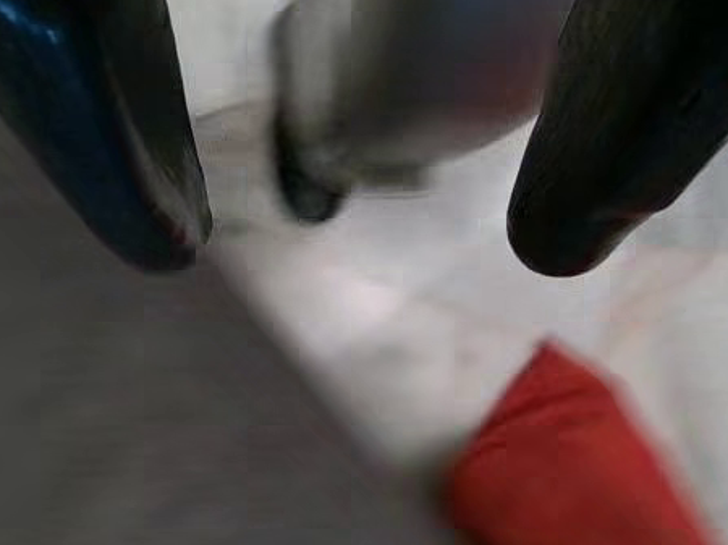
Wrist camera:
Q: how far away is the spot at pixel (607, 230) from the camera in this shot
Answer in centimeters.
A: 8.4 cm
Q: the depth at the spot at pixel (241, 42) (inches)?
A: 23.8 in
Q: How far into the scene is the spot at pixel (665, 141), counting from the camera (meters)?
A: 0.066 m
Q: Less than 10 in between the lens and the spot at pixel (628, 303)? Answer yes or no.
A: no
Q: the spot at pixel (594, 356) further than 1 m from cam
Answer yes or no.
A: no
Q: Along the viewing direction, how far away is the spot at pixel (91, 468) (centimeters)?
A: 17.5 cm
